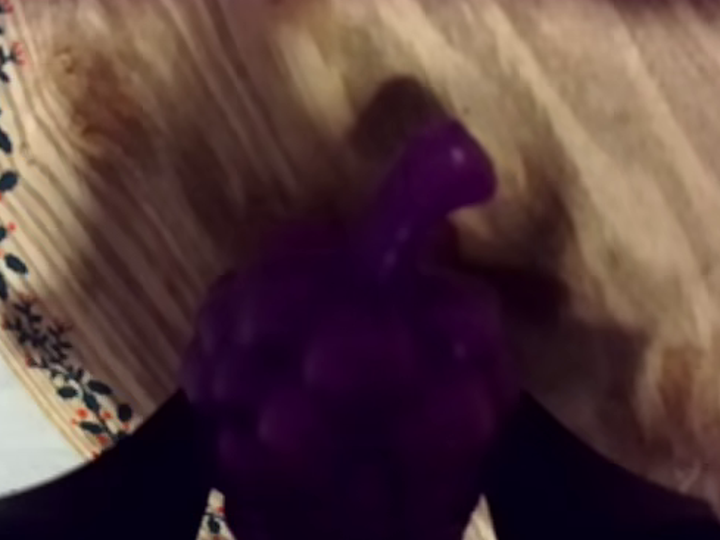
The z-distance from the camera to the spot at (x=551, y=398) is 13.5 cm.
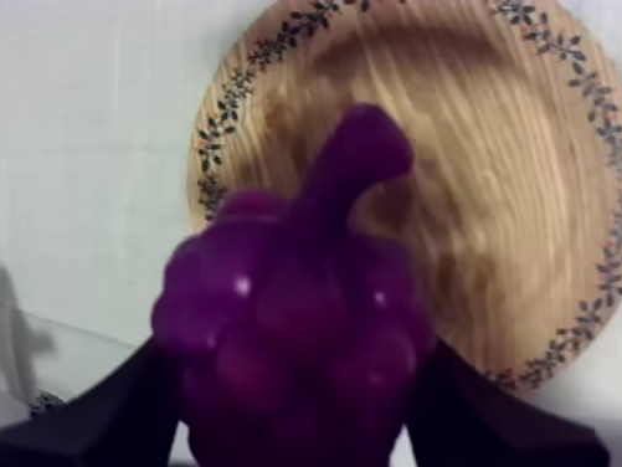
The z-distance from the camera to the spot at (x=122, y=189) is 36.9 cm.
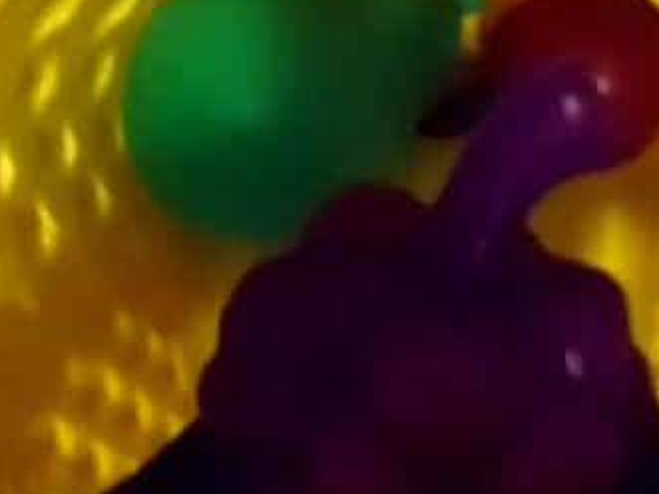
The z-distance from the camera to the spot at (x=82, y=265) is 15.7 cm.
